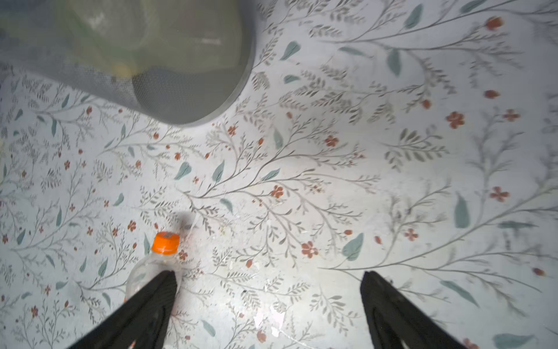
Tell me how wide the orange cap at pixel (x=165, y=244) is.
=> About 0.029 m.
